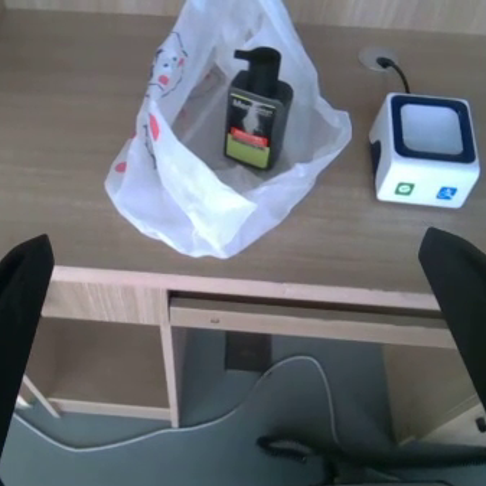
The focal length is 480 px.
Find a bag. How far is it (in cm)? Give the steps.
Pixel: (176, 188)
Edge pixels: (149, 80), (316, 179)
Size in the image = √((316 − 149)² + (179 − 80)²) = 194 px
Physical size ≈ 18.6 cm
Distance from the camera = focal length × physical size / size in the image = 480 × 18.6 / 194 = 46.0 cm
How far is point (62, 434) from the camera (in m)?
1.07
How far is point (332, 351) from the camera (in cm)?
118.8
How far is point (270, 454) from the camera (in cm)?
104.2
